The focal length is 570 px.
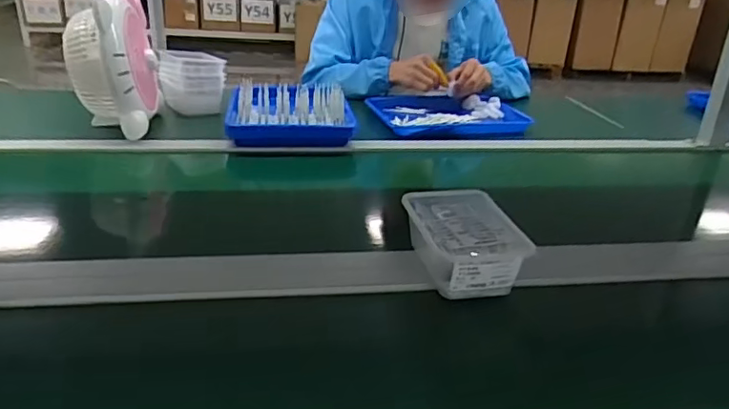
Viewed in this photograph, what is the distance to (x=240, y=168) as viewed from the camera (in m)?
1.16

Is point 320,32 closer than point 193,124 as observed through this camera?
No

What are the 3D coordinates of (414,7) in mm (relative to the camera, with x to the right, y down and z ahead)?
(128, -505, 1452)

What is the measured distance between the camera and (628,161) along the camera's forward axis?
55.34 inches

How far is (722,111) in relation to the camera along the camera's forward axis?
4.003ft

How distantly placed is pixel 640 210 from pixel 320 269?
89.4cm

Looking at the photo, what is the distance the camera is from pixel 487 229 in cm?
66.6

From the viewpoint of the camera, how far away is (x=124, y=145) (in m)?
1.06

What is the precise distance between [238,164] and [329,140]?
0.647ft

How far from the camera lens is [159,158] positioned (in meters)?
1.19

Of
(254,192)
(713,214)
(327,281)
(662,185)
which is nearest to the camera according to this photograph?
(327,281)

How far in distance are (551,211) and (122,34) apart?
117.6 centimetres

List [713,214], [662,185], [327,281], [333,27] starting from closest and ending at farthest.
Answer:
[327,281] → [662,185] → [333,27] → [713,214]

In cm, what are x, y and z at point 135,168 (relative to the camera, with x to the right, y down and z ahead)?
(-47.3, -7.5, 117.9)

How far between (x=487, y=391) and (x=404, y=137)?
664 millimetres

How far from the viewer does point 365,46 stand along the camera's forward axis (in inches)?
60.65

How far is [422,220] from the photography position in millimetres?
682

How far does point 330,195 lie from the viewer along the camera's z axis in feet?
4.15

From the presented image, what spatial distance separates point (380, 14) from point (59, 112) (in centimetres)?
86.0

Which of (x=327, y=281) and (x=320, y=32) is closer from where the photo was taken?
(x=327, y=281)

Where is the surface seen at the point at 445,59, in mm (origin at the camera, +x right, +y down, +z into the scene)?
(227, -408, 1594)

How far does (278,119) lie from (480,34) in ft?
2.48

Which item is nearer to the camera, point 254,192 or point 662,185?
point 254,192
